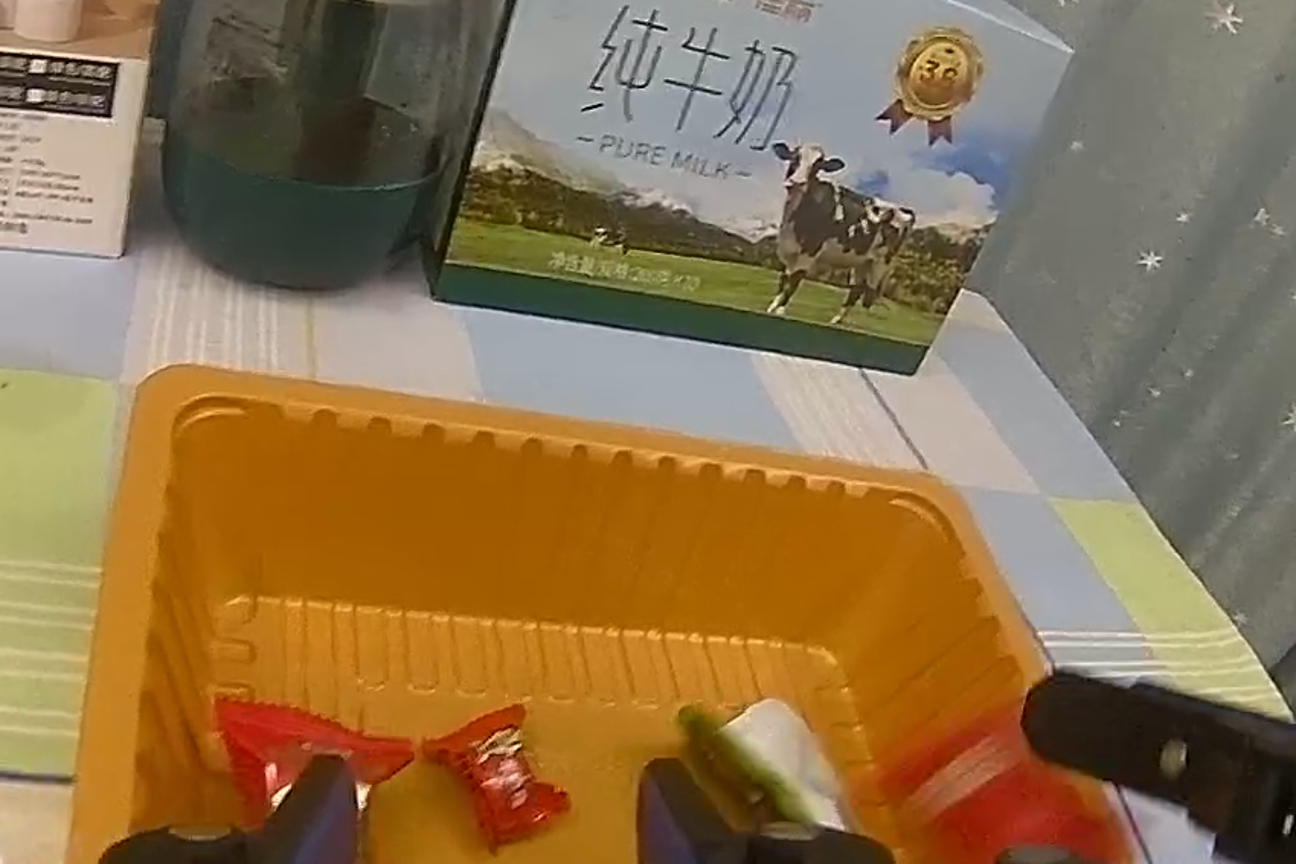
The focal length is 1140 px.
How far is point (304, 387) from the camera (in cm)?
32.1
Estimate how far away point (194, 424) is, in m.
0.307
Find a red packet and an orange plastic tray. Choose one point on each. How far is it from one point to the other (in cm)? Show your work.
Red packet: pixel (519, 803), depth ≈ 29.9 cm
Orange plastic tray: pixel (383, 563), depth ≈ 34.6 cm
Difference in the image plane ≈ 7.5 cm
Depth difference = 34.6 - 29.9 = 4.7 cm
Total distance = √(difference in the image plane² + depth difference²) = √(7.5² + 4.7²) = 8.9 cm
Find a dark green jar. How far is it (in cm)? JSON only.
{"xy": [316, 115], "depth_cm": 42.7}
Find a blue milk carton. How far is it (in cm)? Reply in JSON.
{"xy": [747, 128], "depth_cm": 48.3}
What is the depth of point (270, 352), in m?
0.451
